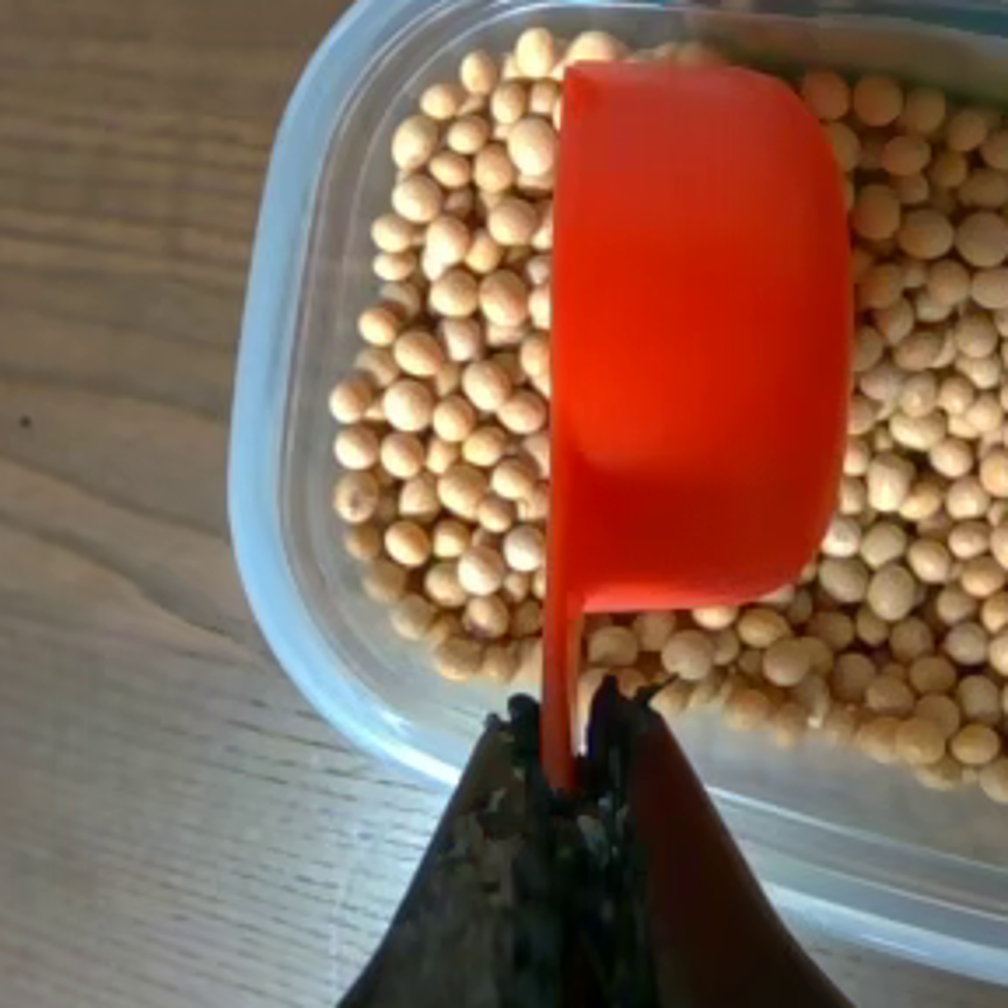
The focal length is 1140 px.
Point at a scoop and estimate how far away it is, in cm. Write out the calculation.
Location: (698, 194)
Edges: (551, 424), (842, 430)
Span in pixels = sqrt((842 - 551)^2 + (430 - 424)^2) = 291 px
Real span: about 2.9 cm
Distance = focal length * real span / span in pixels = 1140 * 2.9 / 291 = 11.4 cm
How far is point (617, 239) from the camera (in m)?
0.106
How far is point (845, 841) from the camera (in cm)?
14.2
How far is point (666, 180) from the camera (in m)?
0.109
